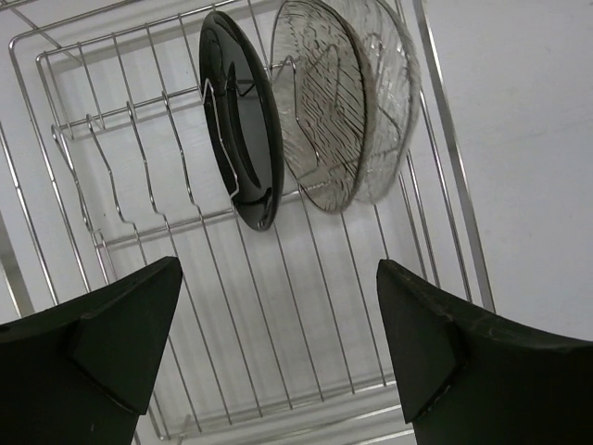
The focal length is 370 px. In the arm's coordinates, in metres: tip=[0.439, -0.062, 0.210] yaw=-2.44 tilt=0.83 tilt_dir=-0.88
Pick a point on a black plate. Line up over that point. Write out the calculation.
Black plate: pixel (229, 59)
Spot straight below the gripper: (284, 232)
Gap right in the picture ≈ -0.032 m
Gap up in the picture ≈ 0.115 m
Picture right, in the arm's axes = (cos(yaw), sin(yaw)) = (cos(-2.44), sin(-2.44)) = (-0.764, -0.645)
Picture up, in the arm's axes = (-sin(yaw), cos(yaw)) = (0.645, -0.764)
Move = gap right · picture right + gap up · picture up = -0.032 · (-0.764, -0.645) + 0.115 · (0.645, -0.764) = (0.099, -0.067) m
Target = tip + move = (0.439, -0.062) + (0.099, -0.067) = (0.538, -0.129) m
Distance to move = √(0.099² + (-0.067)²) = 0.120 m
Lined up before moving (within 0.02 m)? 0.120 ≥ 0.02, so no
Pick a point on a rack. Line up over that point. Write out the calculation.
Rack: pixel (276, 338)
Spot straight below the gripper: (284, 232)
Gap right in the picture ≈ -0.008 m
Gap up in the picture ≈ -0.104 m
Picture right, in the arm's axes = (cos(yaw), sin(yaw)) = (cos(-2.44), sin(-2.44)) = (-0.764, -0.645)
Picture up, in the arm's axes = (-sin(yaw), cos(yaw)) = (0.645, -0.764)
Move = gap right · picture right + gap up · picture up = -0.008 · (-0.764, -0.645) + (-0.104) · (0.645, -0.764) = (-0.061, 0.085) m
Target = tip + move = (0.439, -0.062) + (-0.061, 0.085) = (0.378, 0.023) m
Distance to move = √((-0.061)² + 0.085²) = 0.105 m
Lined up before moving (within 0.02 m)? 0.105 ≥ 0.02, so no
